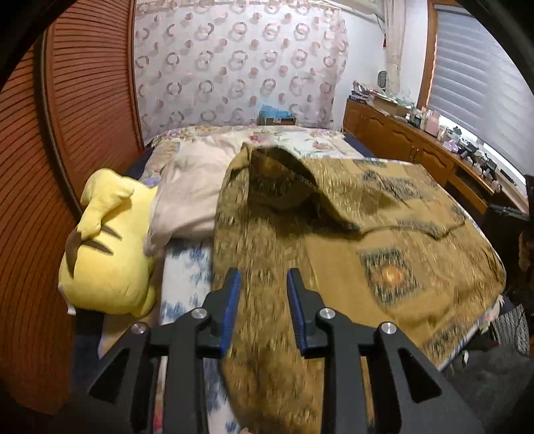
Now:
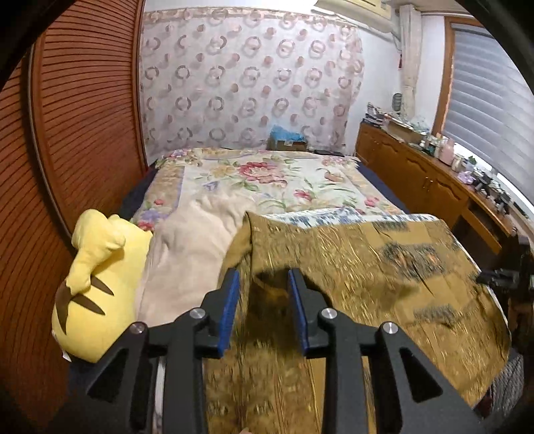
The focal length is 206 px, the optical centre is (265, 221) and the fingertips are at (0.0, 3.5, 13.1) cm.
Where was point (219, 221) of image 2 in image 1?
[221, 151]
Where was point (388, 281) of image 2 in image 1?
[366, 187]
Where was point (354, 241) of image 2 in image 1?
[336, 168]
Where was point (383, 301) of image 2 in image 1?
[365, 203]
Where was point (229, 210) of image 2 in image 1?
[229, 143]
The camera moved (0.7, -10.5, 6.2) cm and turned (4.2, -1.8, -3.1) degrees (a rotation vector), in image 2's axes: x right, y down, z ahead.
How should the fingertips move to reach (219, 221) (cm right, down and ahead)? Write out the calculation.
Same point in image 1: (221, 151)
Lens distortion: too large to triangulate
Depth by eye ≈ 29.4 cm
Right of the camera ≈ -6.7 cm
Down from the camera ≈ -0.1 cm
Offset = (right, down, depth) - fingertips = (-6.7, -0.1, 29.4) - (0.0, 3.5, 13.1) = (-6.7, -3.6, 16.3) cm
If I closed now, would that point be between the fingertips? no
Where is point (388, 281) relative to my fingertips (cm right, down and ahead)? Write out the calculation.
Same point in image 1: (366, 187)
Lens distortion: too large to triangulate
Depth by eye ≈ 23.3 cm
Right of the camera ≈ 16.6 cm
Down from the camera ≈ 8.1 cm
Offset = (right, down, depth) - fingertips = (16.6, 8.1, 23.3) - (0.0, 3.5, 13.1) = (16.6, 4.6, 10.2) cm
If I closed now, would that point be between the fingertips? no
